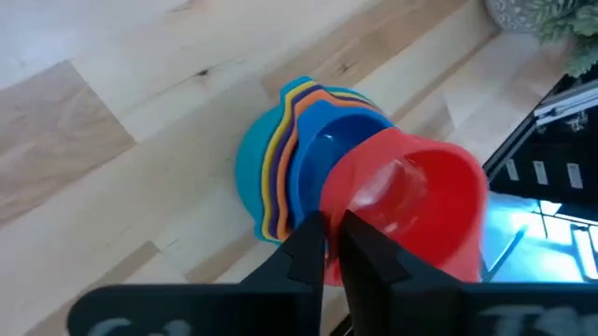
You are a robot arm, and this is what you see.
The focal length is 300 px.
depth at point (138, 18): 14.5 centimeters
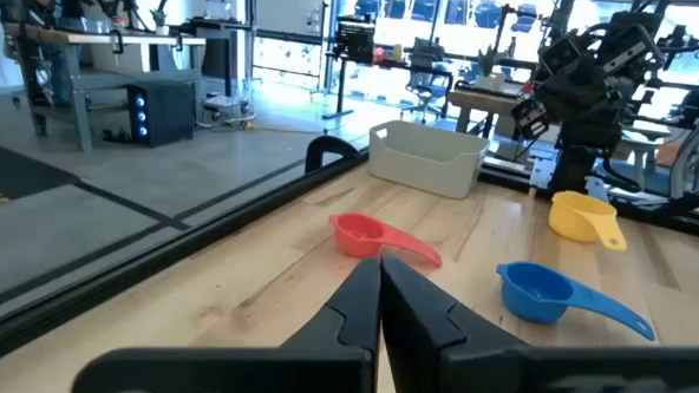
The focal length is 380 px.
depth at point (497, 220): 58.7 centimeters
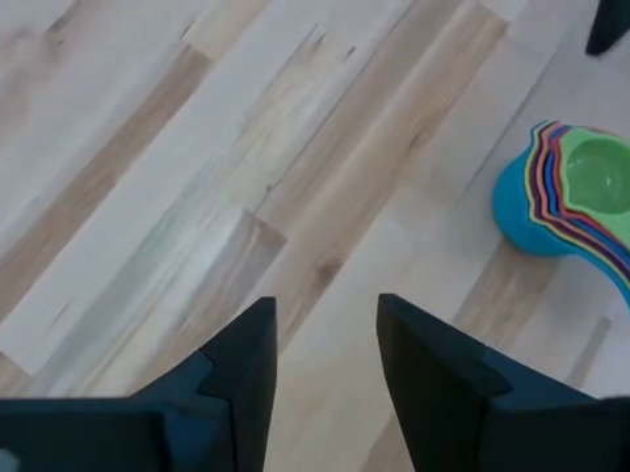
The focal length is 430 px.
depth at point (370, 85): 34.8 centimeters
